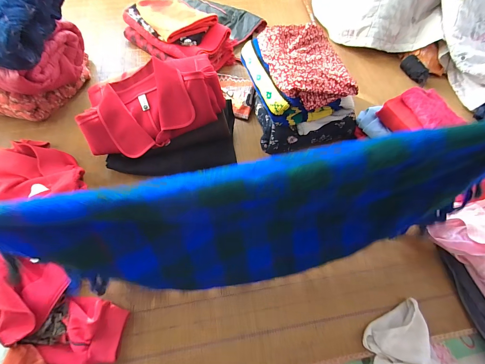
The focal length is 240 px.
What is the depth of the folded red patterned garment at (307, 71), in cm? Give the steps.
Edges: (276, 25), (327, 105)
Real size ≈ 23.5 cm
Size in pixels = √((327 − 276)² + (105 − 25)²) = 95 px
Distance from the camera = focal length × real size ÷ size in pixels = 240 × 23.5 ÷ 95 = 59.4 cm
